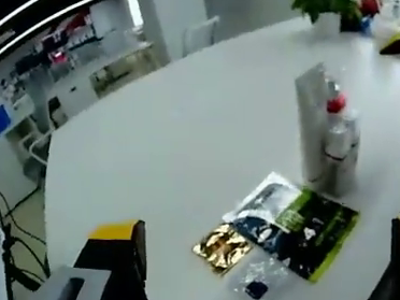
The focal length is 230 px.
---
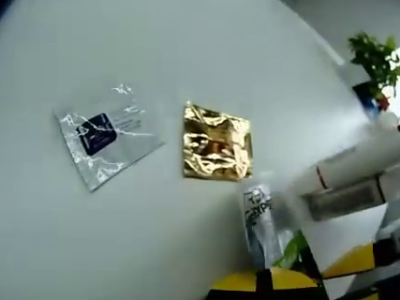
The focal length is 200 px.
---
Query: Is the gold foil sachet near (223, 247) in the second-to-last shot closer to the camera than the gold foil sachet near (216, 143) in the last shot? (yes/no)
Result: No.
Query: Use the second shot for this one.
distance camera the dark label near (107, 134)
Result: About 0.122 m.
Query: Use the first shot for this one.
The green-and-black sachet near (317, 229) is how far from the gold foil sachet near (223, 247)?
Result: About 0.129 m.
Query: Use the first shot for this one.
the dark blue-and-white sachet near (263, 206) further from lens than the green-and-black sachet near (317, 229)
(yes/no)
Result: Yes.
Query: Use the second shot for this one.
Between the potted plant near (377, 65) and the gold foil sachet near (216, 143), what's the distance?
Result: About 0.973 m.
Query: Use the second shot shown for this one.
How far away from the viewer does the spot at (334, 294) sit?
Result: About 0.142 m.
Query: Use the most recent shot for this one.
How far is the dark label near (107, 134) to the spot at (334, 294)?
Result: About 0.272 m.
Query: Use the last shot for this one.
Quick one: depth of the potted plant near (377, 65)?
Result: About 0.589 m.
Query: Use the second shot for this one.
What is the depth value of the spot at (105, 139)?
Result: About 0.120 m.
